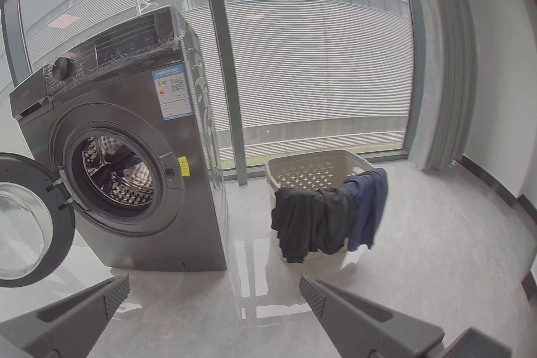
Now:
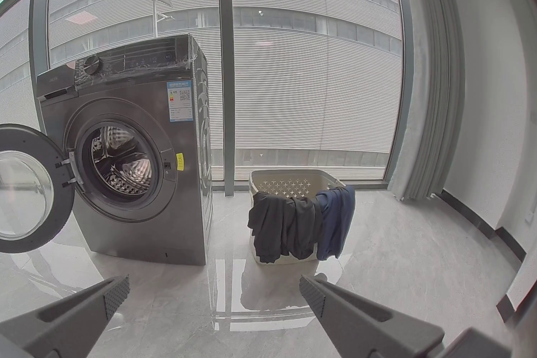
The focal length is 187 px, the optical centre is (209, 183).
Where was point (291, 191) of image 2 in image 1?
[312, 176]
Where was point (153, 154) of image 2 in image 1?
[151, 162]
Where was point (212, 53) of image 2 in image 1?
[204, 33]
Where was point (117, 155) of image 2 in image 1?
[116, 161]
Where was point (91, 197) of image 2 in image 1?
[93, 214]
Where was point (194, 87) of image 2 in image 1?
[188, 72]
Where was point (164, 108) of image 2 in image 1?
[154, 105]
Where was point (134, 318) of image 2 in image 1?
[158, 335]
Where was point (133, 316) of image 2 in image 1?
[157, 334]
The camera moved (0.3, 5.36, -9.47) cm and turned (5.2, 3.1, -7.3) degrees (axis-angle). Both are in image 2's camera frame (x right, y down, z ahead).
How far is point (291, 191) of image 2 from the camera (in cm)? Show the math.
Same point in image 1: (312, 176)
Lens distortion: too large to triangulate
Depth ≈ 84.6 cm
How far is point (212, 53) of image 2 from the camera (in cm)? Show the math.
Same point in image 1: (204, 33)
Lens distortion: too large to triangulate
Depth ≈ 102.5 cm
